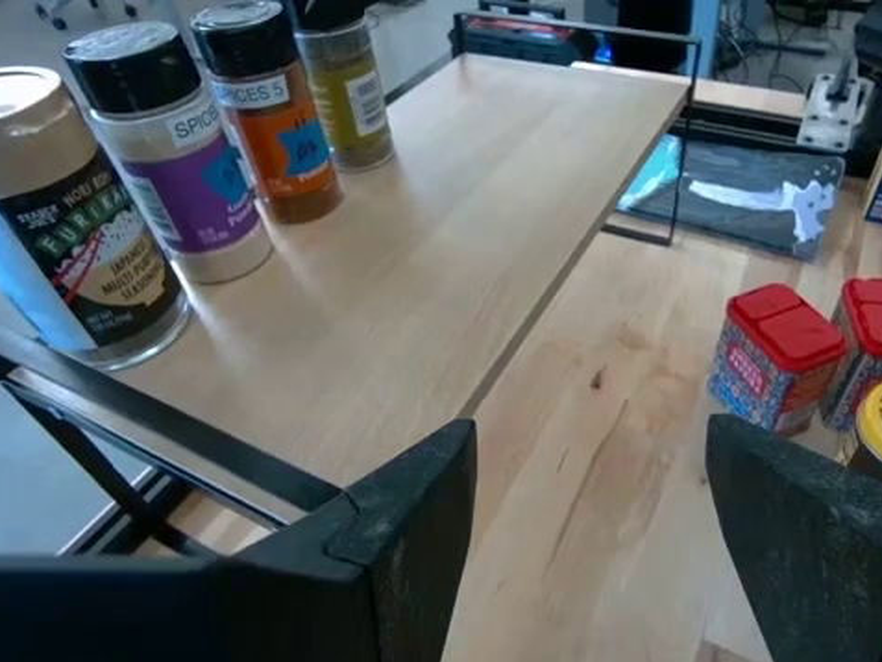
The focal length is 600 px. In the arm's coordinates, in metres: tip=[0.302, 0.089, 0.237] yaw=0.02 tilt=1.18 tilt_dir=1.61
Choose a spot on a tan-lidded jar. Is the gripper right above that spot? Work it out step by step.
Tan-lidded jar: pixel (47, 206)
Where the gripper would land: (579, 645)
Offset right in the picture ≈ -0.185 m
Offset up in the picture ≈ 0.120 m
Picture right, in the arm's axes = (cos(yaw), sin(yaw)) = (cos(0.02), sin(0.02)) = (1.000, 0.020)
Picture up, in the arm's axes = (-sin(yaw), cos(yaw)) = (-0.020, 1.000)
Move = offset right × picture right + offset up × picture up = -0.185 × (1.000, 0.020) + 0.120 × (-0.020, 1.000) = (-0.187, 0.116) m
Target = tip + move = (0.302, 0.089) + (-0.187, 0.116) = (0.115, 0.205) m
Length of the move = √((-0.187)² + 0.116²) = 0.220 m
Lined up (within 0.02 m)? 0.220 ≥ 0.02, so no
